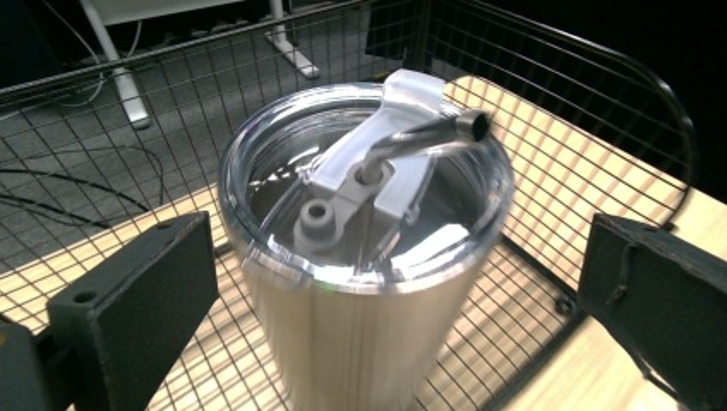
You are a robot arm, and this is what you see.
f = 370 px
* **pixel [537, 194] depth (from camera) (centimetres):** 36
* **estimated depth of pixel [235, 310] (centimetres):** 26
* **camera-to-pixel [234, 391] distance (centimetres):** 23
